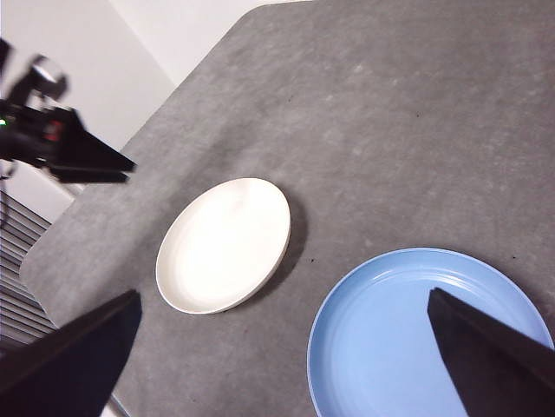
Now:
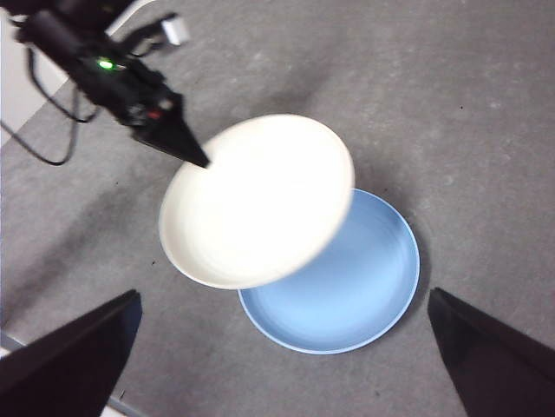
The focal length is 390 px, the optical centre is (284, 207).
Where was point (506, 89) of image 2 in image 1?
out of view
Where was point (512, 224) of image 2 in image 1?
out of view
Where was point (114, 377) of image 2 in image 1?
on the gripper
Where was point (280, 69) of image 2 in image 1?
[383, 85]
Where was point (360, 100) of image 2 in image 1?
[484, 126]
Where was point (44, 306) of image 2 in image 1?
hidden
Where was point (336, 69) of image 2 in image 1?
[455, 84]
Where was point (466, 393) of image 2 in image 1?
on the gripper
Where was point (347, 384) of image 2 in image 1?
out of view
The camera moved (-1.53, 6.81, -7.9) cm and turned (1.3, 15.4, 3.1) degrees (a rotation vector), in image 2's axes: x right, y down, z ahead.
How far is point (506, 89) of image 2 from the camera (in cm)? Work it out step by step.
In image 1: out of view, so can't triangulate
Depth by eye ≈ 53.1 cm
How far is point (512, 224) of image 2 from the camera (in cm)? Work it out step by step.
In image 1: out of view, so can't triangulate
Depth by eye ≈ 42.1 cm
